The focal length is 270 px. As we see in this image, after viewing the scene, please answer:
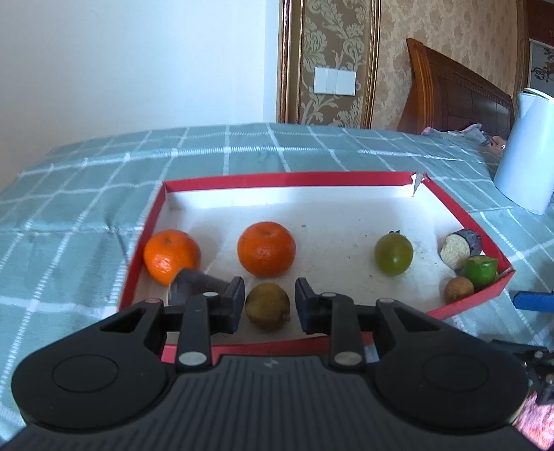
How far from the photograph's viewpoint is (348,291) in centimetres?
19.8

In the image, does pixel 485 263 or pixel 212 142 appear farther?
pixel 212 142

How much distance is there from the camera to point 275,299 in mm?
159

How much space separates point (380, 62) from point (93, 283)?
3.751 ft

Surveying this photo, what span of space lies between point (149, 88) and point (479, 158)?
3.181 ft

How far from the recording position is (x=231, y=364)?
0.194ft

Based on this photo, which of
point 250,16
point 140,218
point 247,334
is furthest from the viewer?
point 250,16

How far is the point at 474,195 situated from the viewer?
1.191 feet

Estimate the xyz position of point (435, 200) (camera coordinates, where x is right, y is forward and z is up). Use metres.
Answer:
(0.197, 0.286, 0.030)

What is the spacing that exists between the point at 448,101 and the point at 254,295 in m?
1.37

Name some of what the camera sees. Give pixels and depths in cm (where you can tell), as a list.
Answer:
- green tomato (393, 253): 19.9 cm
- brownish-green fruit (267, 305): 15.6 cm
- red-walled box (285, 179): 28.6 cm
- small brown fruit (458, 289): 16.8 cm
- white kettle (530, 150)

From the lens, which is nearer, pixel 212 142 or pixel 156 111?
pixel 212 142

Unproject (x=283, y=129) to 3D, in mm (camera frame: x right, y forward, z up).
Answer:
(14, 543, 205)

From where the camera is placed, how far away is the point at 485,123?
125.4 cm

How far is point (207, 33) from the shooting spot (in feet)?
2.02

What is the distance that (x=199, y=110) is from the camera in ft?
2.44

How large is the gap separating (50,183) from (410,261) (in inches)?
20.38

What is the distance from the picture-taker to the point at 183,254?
0.18 m
